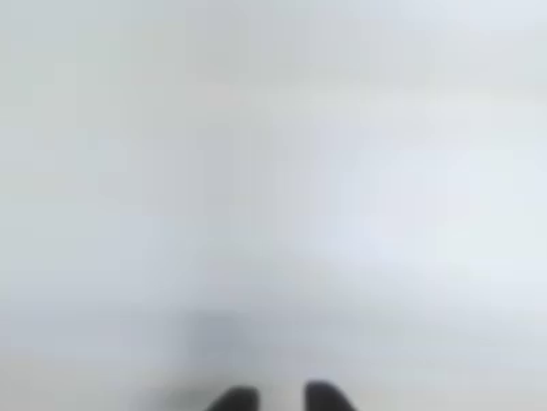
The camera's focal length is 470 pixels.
The z-distance from the camera to the point at (382,310) is 142 mm.
In this image, the depth of the point at (36,333) is roughly 130 mm.
The estimated depth of the point at (445,105) from the camera is 161 mm.
The vector from the point at (36,333) to the point at (445,105) has a length of 145 mm.
The real-world distance between the point at (382,310) and the point at (322,74) is approximately 76 mm.
Of the point at (322,74) and the point at (92,327), the one in front from the camera's view is the point at (92,327).
The depth at the point at (315,12) is 164 mm.
Seen from the camera, the point at (85,77) lies at a depth of 151 mm.
